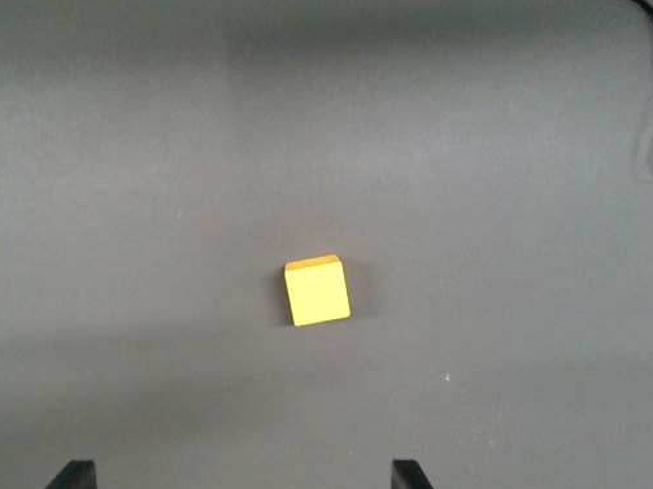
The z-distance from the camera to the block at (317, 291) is 43.9 cm.
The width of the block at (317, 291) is 5.2 cm.
